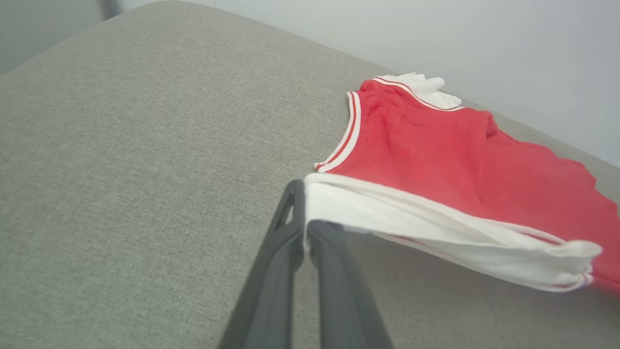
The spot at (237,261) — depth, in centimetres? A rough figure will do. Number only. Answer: 20
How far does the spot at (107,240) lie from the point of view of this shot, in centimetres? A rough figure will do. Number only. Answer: 19
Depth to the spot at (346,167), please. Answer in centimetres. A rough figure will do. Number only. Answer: 27
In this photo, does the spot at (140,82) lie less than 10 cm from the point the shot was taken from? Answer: no
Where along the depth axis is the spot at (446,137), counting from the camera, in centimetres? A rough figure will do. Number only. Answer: 35
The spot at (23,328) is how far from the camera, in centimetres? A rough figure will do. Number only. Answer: 16
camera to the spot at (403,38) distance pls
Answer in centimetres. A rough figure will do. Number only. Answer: 60
